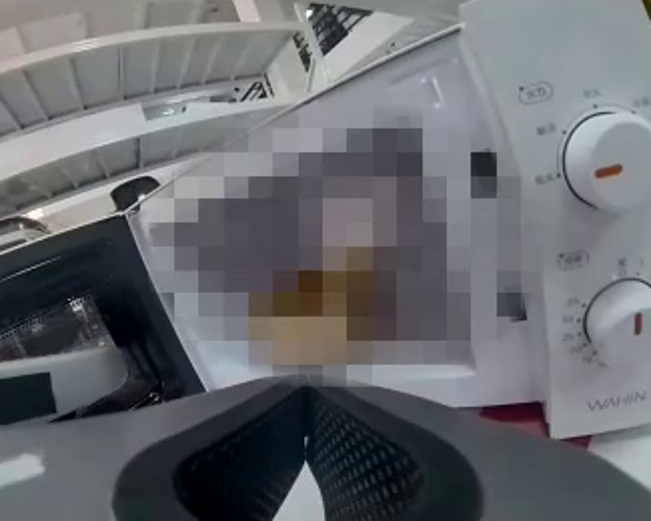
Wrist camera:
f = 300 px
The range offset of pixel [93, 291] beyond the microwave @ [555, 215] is 14 centimeters.
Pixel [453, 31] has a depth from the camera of 12 centimeters.
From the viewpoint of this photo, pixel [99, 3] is 121 centimeters away.
